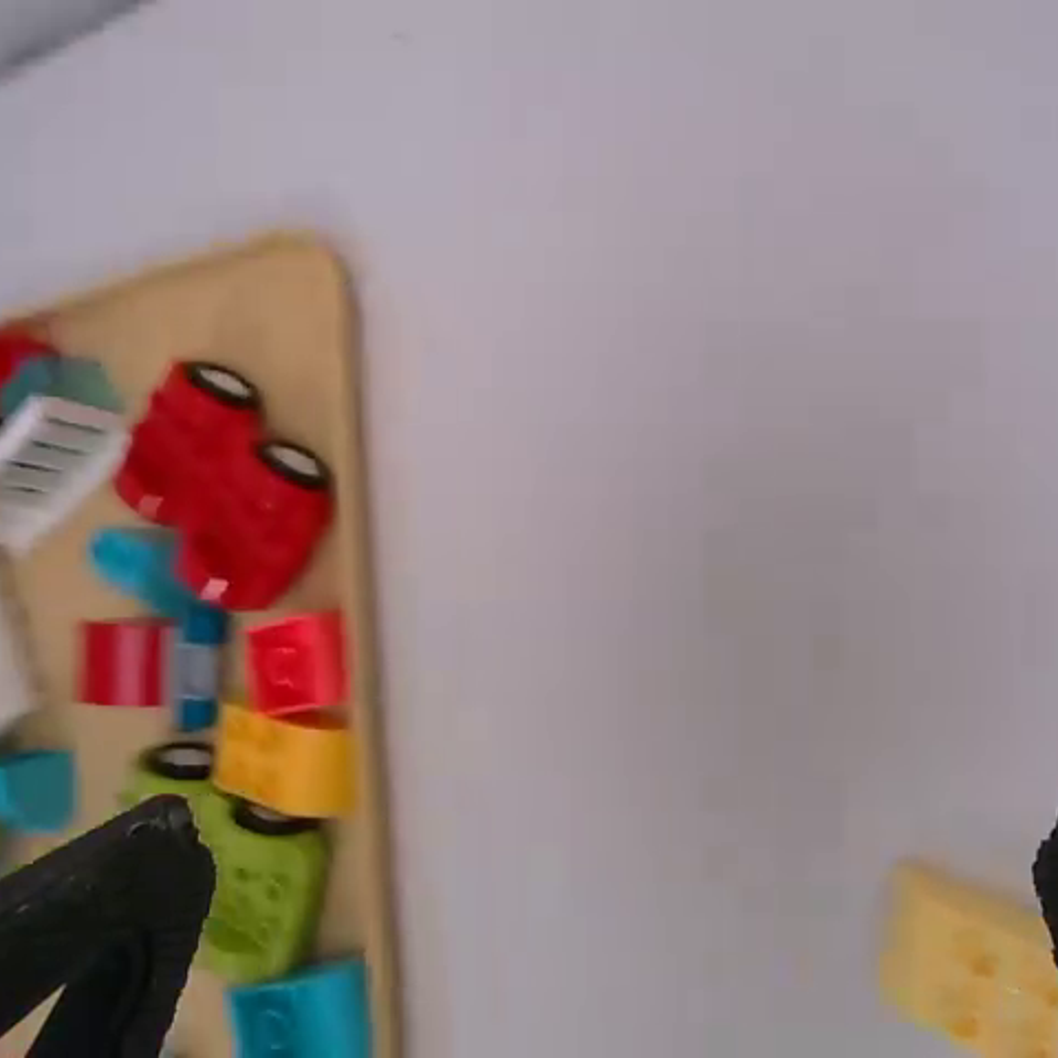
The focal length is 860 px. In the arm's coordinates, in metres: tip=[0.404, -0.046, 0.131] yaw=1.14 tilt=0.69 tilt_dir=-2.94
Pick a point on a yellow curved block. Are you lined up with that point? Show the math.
Yellow curved block: at (292, 765)
Going straight down, the gripper lands at: (869, 703)
Offset right in the image ≈ -0.191 m
Offset up in the image ≈ -0.027 m
Image right, in the arm's axes = (cos(yaw), sin(yaw)) = (cos(1.14), sin(1.14)) = (0.418, 0.909)
Image up, in the arm's axes = (-sin(yaw), cos(yaw)) = (-0.909, 0.418)
Move = offset right · image right + offset up · image up = -0.191 · (0.418, 0.909) + (-0.027) · (-0.909, 0.418) = (-0.055, -0.185) m
Target = tip + move = (0.404, -0.046) + (-0.055, -0.185) = (0.349, -0.231) m
Distance to move = √((-0.055)² + (-0.185)²) = 0.193 m
Lined up (within 0.02 m)? 0.193 ≥ 0.02, so no
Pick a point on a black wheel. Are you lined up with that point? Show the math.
Black wheel: at (252, 816)
Going straight down, the gripper lands at: (869, 703)
Offset right in the image ≈ -0.217 m
Offset up in the image ≈ -0.048 m
Image right, in the arm's axes = (cos(yaw), sin(yaw)) = (cos(1.14), sin(1.14)) = (0.418, 0.909)
Image up, in the arm's axes = (-sin(yaw), cos(yaw)) = (-0.909, 0.418)
Move = offset right · image right + offset up · image up = -0.217 · (0.418, 0.909) + (-0.048) · (-0.909, 0.418) = (-0.047, -0.217) m
Target = tip + move = (0.404, -0.046) + (-0.047, -0.217) = (0.357, -0.263) m
Distance to move = √((-0.047)² + (-0.217)²) = 0.222 m
Lined up (within 0.02 m)? 0.222 ≥ 0.02, so no
